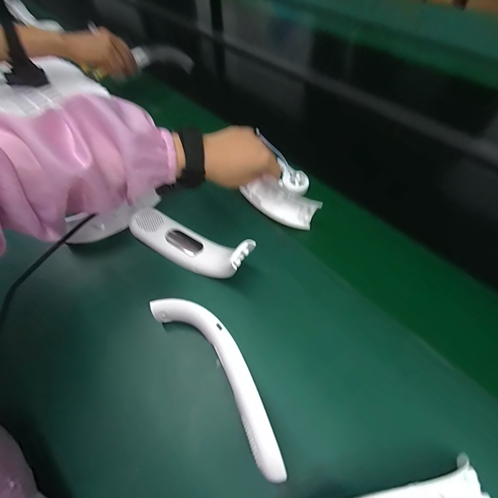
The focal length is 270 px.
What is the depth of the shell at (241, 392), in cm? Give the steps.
Opposite edges: (161, 299), (286, 480)
Actual size ~ 22.5 cm
Apparent size = sqrt((286 - 161)**2 + (480 - 299)**2) = 220 px
Depth = focal length * actual size / apparent size = 270 * 22.5 / 220 = 27.6 cm
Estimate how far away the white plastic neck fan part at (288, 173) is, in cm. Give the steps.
Opposite edges: (256, 133), (309, 184)
Actual size ~ 12.6 cm
Apparent size = sqrt((309 - 256)**2 + (184 - 133)**2) = 74 px
Depth = focal length * actual size / apparent size = 270 * 12.6 / 74 = 46.0 cm
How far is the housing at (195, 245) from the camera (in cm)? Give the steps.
Opposite edges: (129, 223), (243, 260)
Actual size ~ 15.7 cm
Apparent size = sqrt((243 - 129)**2 + (260 - 223)**2) = 120 px
Depth = focal length * actual size / apparent size = 270 * 15.7 / 120 = 35.3 cm
